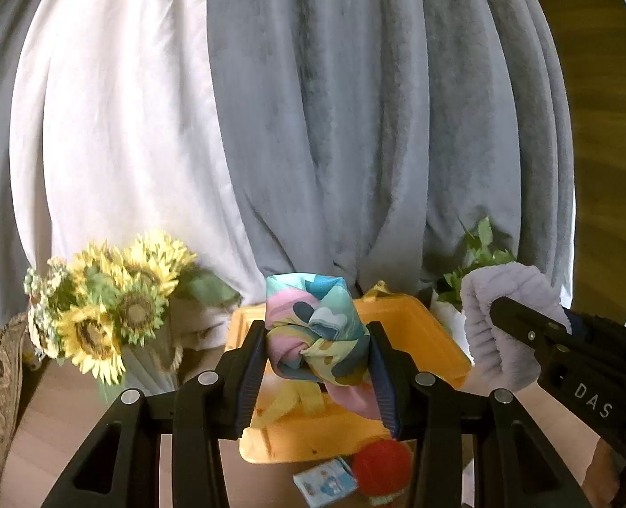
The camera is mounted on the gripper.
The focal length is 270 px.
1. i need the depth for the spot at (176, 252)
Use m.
0.344
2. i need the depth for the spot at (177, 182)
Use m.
0.363
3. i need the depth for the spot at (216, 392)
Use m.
0.071
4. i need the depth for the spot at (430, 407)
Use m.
0.063
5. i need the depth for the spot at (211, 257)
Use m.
0.434
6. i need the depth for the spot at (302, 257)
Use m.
0.464
